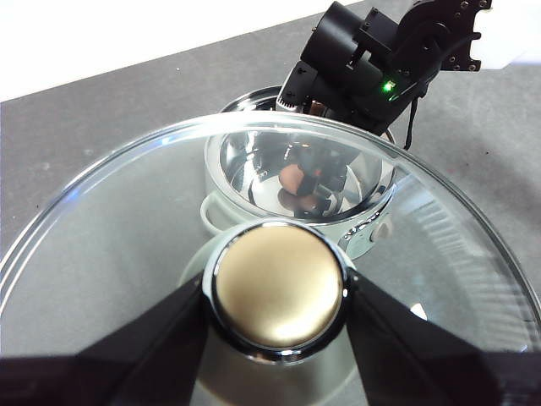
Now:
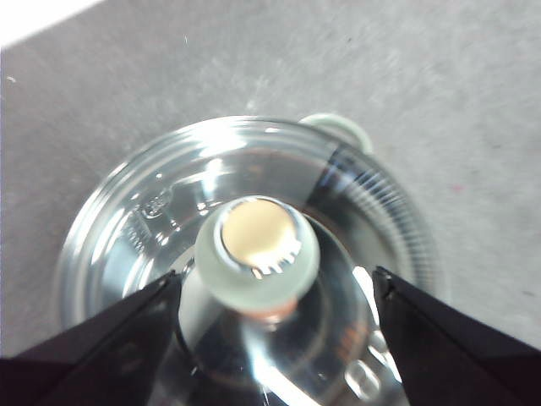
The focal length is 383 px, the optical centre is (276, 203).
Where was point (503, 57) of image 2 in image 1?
[509, 101]
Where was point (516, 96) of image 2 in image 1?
[513, 125]
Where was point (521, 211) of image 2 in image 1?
[499, 191]
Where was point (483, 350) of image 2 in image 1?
on the gripper
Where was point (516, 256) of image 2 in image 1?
[488, 216]
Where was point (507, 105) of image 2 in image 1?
[505, 130]
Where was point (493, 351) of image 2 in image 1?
on the gripper
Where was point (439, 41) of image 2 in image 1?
[462, 86]
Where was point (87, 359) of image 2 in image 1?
on the gripper
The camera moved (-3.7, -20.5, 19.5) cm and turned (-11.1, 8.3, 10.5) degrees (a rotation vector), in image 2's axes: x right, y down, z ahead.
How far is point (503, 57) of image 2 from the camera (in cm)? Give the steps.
In image 1: (509, 101)
Lens distortion: small
Corrected for the turn = (509, 101) rotated by (11.1, -8.3, -10.5) degrees = (425, -10)
Parallax in x = 425 - 503 = -78 px
Pixels from centre = 425 - 276 = 149 px
Depth = (focal length × move right - pixels from centre × move ahead) / parallax = (383 × (-3.7) - 149 × 19.5) / (-78) = (-1417.1 - 2905.5) / (-78) = -4322.6 / (-78) = 55.4 cm
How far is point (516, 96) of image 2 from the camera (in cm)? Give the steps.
In image 1: (513, 125)
Lens distortion: small
Corrected for the turn = (513, 125) rotated by (11.1, -8.3, -10.5) degrees = (431, 15)
Parallax in x = 431 - 516 = -85 px
Pixels from centre = 431 - 276 = 155 px
Depth = (focal length × move right - pixels from centre × move ahead) / parallax = (383 × (-3.7) - 155 × 19.5) / (-85) = (-1417.1 - 3022.5) / (-85) = -4439.6 / (-85) = 52.2 cm
